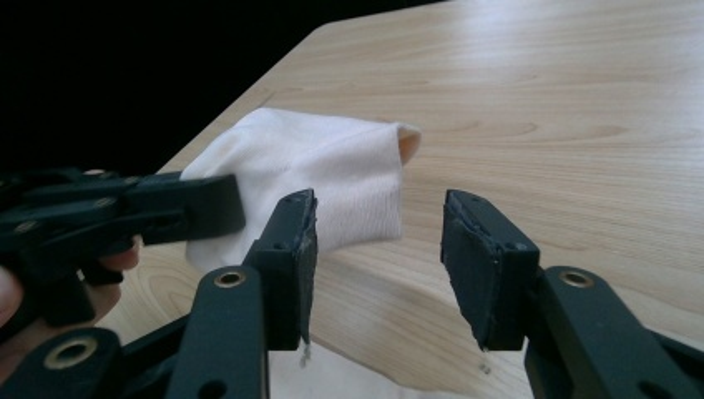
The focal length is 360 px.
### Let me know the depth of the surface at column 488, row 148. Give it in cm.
26cm.

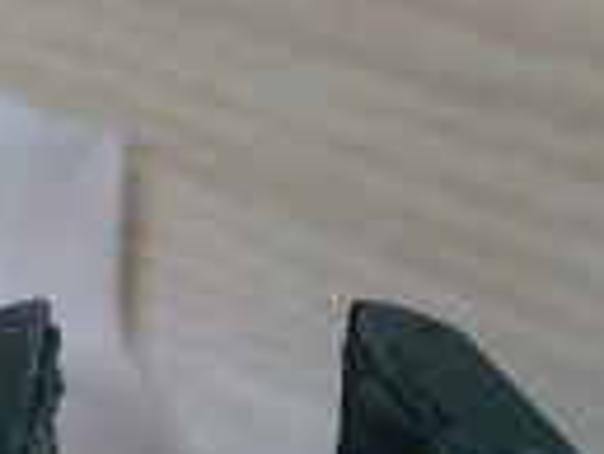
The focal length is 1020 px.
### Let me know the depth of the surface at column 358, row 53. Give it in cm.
17cm.

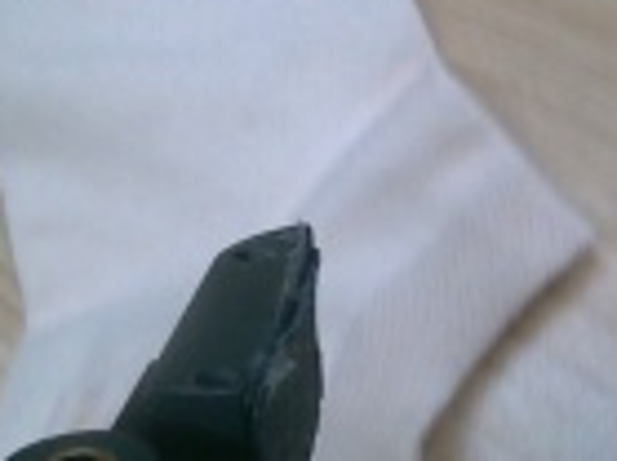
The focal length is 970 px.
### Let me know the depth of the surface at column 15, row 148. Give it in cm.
19cm.

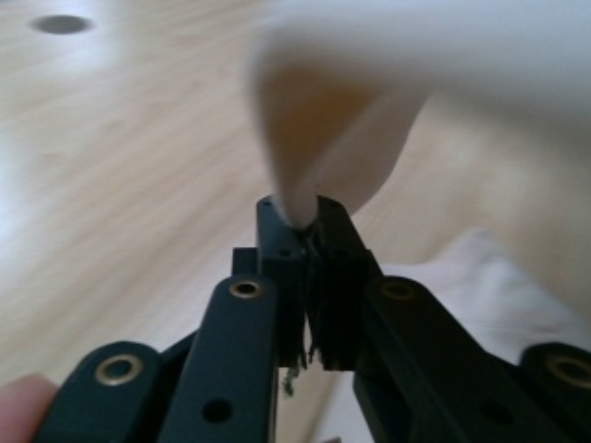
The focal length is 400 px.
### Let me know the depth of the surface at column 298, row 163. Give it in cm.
10cm.

